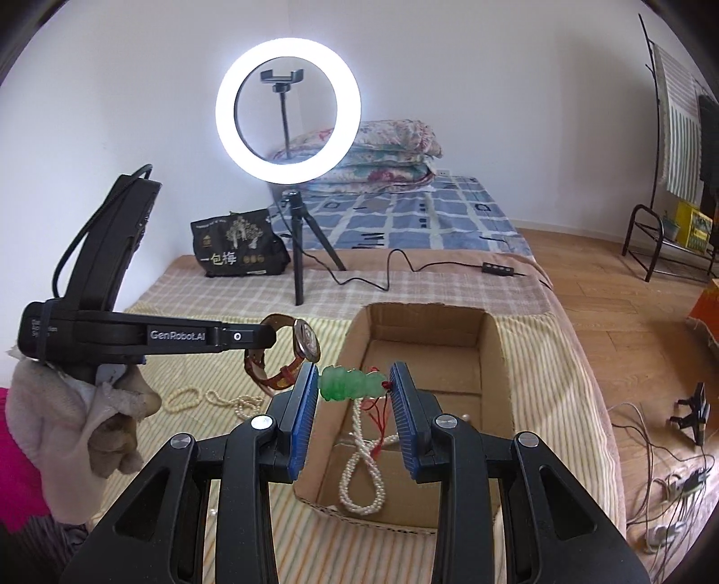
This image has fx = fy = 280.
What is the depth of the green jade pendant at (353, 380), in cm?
12.6
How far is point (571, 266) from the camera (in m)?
1.081
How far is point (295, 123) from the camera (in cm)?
134.3
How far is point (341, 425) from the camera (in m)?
0.281
